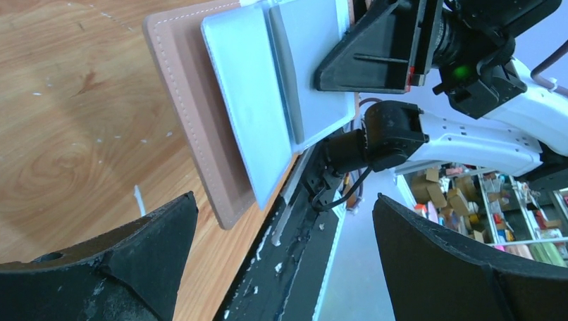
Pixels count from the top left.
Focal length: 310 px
Question: How far apart, point to point, are the surface at (68, 33) and the surface at (158, 176)?
Answer: 0.124 metres

Question: In this picture, how far from the camera is the surface at (292, 288)?
Answer: 0.345 metres

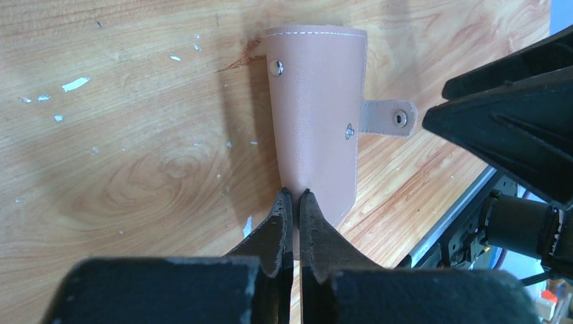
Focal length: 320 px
Question: How far apart, point to point, are the surface at (119, 113) and the surface at (218, 196)?
Answer: 0.057 metres

Question: In this picture, how far from the camera is the surface at (119, 113)?
Answer: 0.127 metres

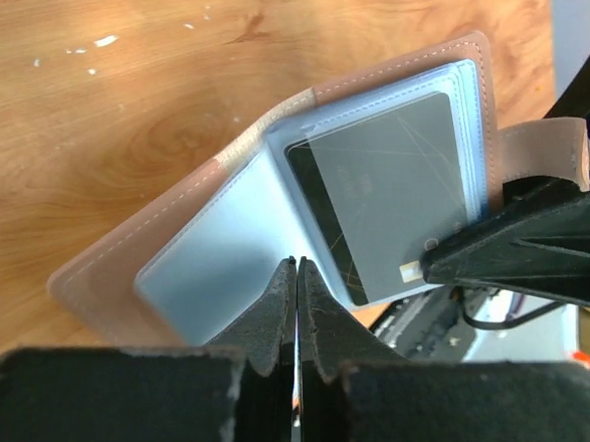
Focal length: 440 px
Question: How far apart, point to point, are the surface at (564, 159) and the surface at (463, 101)?
Answer: 0.039 metres

Question: In this picture, how far from the camera is the surface at (295, 32)?
Answer: 0.230 metres

